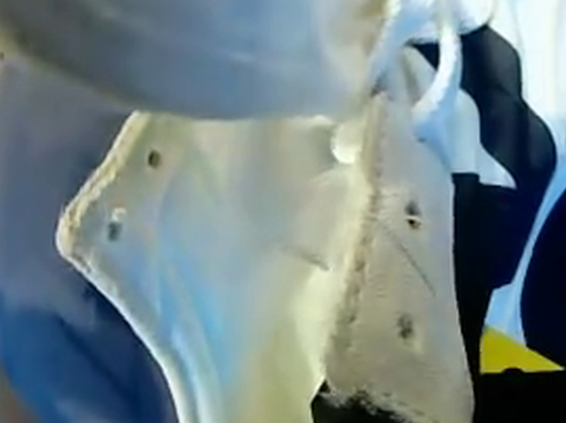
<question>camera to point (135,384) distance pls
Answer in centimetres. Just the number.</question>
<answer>35.2</answer>
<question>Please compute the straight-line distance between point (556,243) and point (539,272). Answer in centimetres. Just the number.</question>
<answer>1.6</answer>
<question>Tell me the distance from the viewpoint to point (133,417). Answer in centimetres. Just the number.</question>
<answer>35.9</answer>
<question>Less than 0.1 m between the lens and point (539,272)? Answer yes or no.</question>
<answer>No</answer>
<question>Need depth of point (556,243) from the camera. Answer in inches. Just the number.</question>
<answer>6.7</answer>
